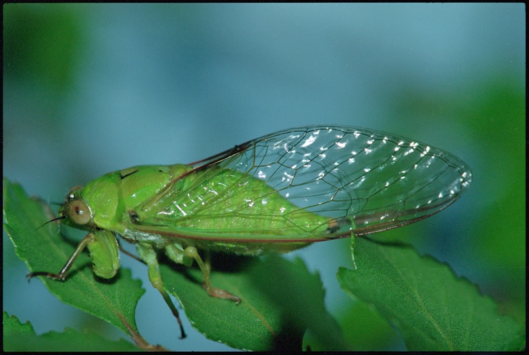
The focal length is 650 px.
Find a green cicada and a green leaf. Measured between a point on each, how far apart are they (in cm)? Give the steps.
Green cicada: pixel (260, 199), depth ≈ 4.9 cm
Green leaf: pixel (260, 304), depth ≈ 4.4 cm
Gap across the image ≈ 0.7 cm
Depth gap = 4.9 - 4.4 = 0.5 cm
Straight-line distance = √(gap across the image² + depth gap²) = √(0.7² + 0.5²) = 0.9 cm
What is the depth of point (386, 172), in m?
0.050
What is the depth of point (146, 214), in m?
0.048
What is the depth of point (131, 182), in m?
0.049
